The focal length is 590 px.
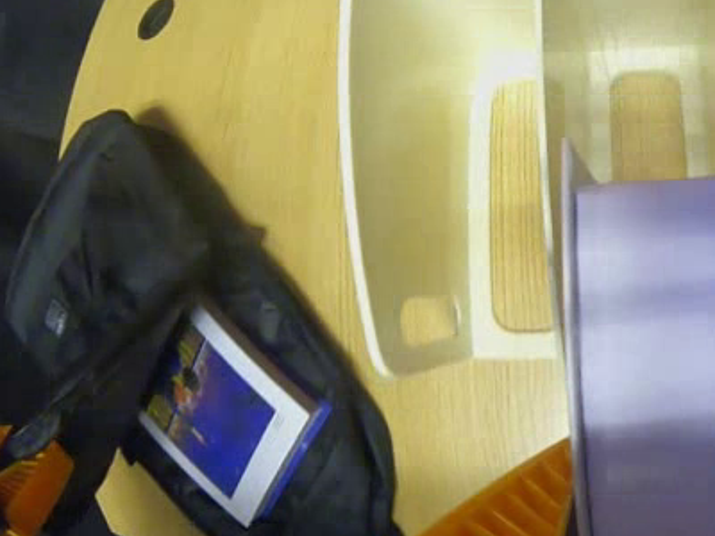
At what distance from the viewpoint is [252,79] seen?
0.486m

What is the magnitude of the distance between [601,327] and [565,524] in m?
0.047

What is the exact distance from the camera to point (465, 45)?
33.3cm

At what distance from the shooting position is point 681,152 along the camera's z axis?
0.298m

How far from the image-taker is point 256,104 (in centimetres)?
47.9

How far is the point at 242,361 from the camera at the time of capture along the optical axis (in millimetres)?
407

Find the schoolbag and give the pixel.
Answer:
(115, 268)

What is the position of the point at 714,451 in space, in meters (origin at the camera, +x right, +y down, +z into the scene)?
(0.062, 0.042, 0.088)

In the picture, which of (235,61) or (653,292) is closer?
(653,292)

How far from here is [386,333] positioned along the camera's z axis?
0.264 m

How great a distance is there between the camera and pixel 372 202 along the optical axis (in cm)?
25.6

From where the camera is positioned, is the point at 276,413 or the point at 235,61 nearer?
the point at 276,413

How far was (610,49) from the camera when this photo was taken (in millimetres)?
318

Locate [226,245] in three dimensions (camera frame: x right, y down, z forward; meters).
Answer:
(-0.104, -0.016, 0.436)

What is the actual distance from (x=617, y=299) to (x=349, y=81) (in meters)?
0.173

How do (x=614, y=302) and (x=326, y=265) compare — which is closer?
(x=614, y=302)

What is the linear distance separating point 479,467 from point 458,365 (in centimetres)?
8.0

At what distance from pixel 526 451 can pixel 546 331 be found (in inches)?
3.60
